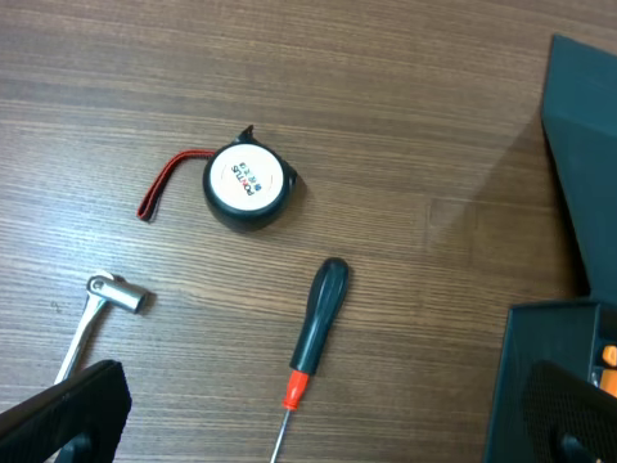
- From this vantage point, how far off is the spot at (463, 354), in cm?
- Its depth is about 28.5 centimetres.
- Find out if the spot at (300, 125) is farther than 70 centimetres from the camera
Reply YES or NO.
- NO
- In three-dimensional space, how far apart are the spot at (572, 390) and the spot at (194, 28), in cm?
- Just about 33.4 centimetres.
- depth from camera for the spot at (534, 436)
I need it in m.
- About 0.088 metres from the camera.
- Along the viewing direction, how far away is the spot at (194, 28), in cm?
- Somewhere near 32.0 centimetres.
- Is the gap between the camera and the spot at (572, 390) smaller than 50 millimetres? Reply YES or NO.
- NO
